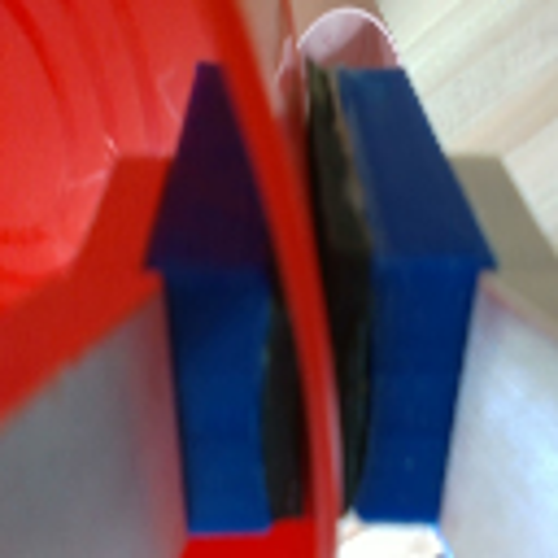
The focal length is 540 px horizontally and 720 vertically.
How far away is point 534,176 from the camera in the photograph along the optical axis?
44.7cm

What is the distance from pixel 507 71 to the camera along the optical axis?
41.6cm

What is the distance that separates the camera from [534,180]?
44.9 cm

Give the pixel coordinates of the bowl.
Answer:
(89, 176)

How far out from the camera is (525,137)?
0.43 m

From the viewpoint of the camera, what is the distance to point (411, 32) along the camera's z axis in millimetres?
405

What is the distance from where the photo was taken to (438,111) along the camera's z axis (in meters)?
0.43

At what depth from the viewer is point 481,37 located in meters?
0.41

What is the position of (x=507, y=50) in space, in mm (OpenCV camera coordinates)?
(172, -128, 410)

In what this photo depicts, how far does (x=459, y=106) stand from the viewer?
1.397 ft
